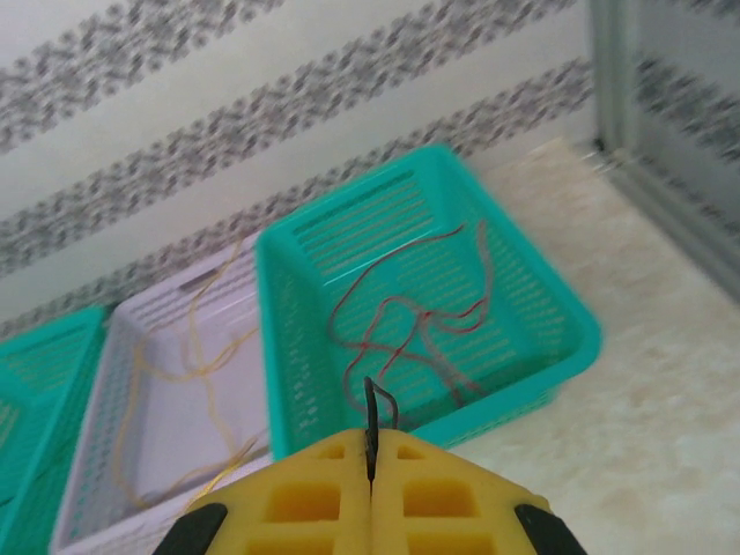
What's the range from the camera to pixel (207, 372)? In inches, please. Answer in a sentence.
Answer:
From the lens, pixel (207, 372) is about 23.4 in away.
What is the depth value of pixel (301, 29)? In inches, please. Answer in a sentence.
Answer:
Pixel (301, 29) has a depth from the camera of 19.5 in.
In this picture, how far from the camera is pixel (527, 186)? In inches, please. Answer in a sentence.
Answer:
The distance between the camera and pixel (527, 186) comes out to 23.4 in.
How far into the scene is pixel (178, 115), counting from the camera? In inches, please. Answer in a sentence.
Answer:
In this image, the depth of pixel (178, 115) is roughly 21.1 in.
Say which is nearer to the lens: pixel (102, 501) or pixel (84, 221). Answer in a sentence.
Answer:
Pixel (102, 501) and pixel (84, 221) differ in depth, and the closer of them is pixel (102, 501).
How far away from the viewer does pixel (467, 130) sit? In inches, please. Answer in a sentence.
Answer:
The z-distance from the camera to pixel (467, 130) is 23.7 in.
